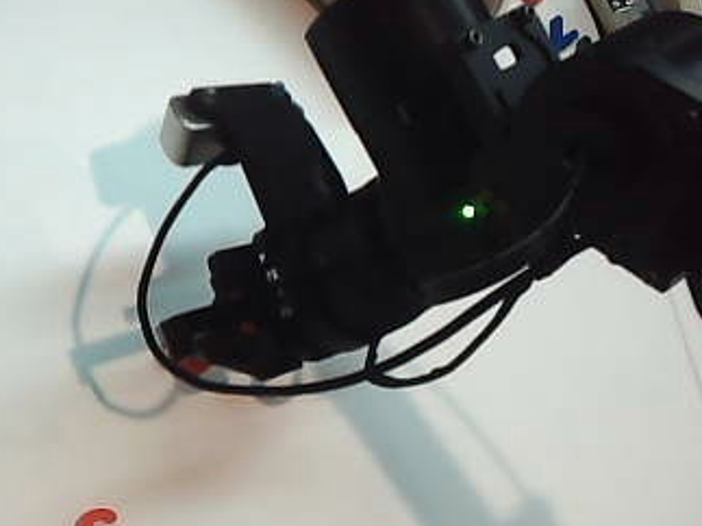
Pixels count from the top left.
<question>Along the viewing direction, how far away is pixel (579, 414)? A rough figure will do.</question>
<answer>621 mm</answer>
<question>Find the distance between pixel (433, 264) and the camera. A rough figure will do.</question>
<answer>358 mm</answer>
<question>Please give distance of pixel (433, 264) from pixel (237, 405). A rough figure will do.</question>
<answer>182 mm</answer>
<question>Give me the direct distance from pixel (579, 414) to pixel (274, 316). A rough figure will do.</question>
<answer>280 mm</answer>
<question>From the camera's point of view, which is nearer: pixel (72, 342) or pixel (637, 66)?</question>
<answer>pixel (637, 66)</answer>
